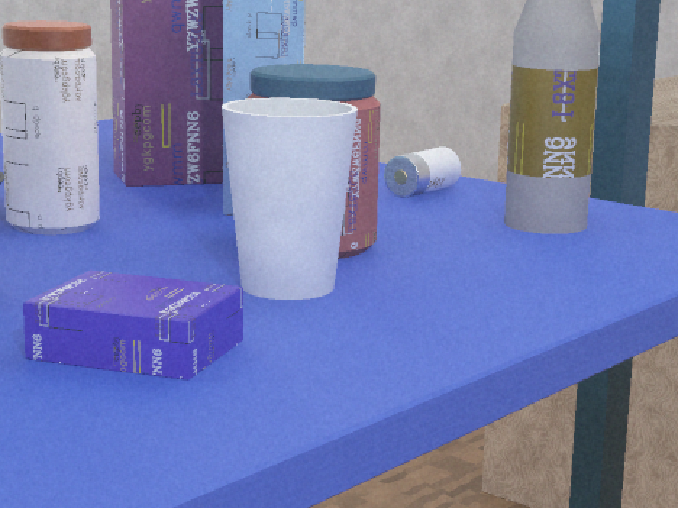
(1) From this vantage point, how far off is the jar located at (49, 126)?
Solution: 947 mm.
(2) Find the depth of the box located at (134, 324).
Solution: 687 mm.
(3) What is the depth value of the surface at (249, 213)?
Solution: 817 mm.
